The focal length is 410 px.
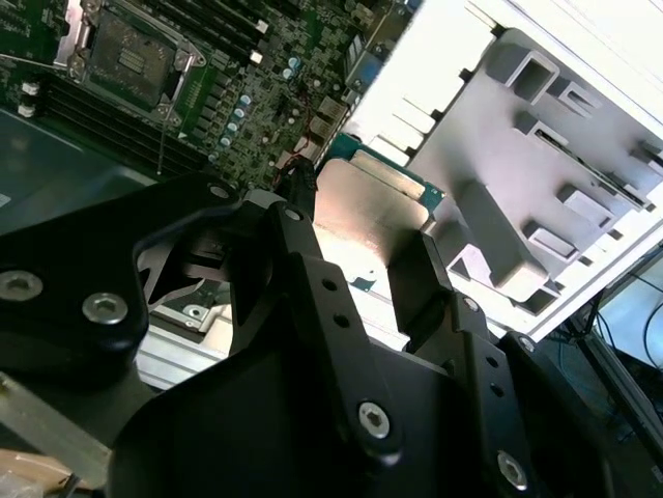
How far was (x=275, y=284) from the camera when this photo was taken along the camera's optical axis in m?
0.096

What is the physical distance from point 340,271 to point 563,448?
0.064 metres

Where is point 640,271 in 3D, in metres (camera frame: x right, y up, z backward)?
(0.991, -0.081, -1.295)

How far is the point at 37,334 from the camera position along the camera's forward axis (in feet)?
0.193

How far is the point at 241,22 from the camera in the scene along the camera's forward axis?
30.7 cm

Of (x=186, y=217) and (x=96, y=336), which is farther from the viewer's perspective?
(x=186, y=217)

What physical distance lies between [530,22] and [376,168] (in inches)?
10.76

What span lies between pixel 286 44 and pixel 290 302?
285 mm

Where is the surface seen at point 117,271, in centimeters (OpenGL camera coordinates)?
(-3.9, -0.5, -7.4)

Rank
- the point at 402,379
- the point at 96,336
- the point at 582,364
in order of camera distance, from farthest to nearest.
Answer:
the point at 582,364 > the point at 402,379 > the point at 96,336

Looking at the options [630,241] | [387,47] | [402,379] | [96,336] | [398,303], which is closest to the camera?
[96,336]

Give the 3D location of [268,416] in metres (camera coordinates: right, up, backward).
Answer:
(-0.010, -0.027, -0.066)

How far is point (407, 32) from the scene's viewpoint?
0.178 m

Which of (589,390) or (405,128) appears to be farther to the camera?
(589,390)

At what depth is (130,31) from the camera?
31.1 centimetres

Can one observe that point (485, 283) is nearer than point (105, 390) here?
No

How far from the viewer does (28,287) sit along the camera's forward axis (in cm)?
6.4

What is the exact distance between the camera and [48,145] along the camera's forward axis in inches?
13.37

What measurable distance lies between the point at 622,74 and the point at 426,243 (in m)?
0.315

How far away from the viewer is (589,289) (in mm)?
469

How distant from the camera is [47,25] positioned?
1.024ft

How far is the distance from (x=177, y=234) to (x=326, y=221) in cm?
6.9

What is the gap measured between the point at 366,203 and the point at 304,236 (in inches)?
1.84
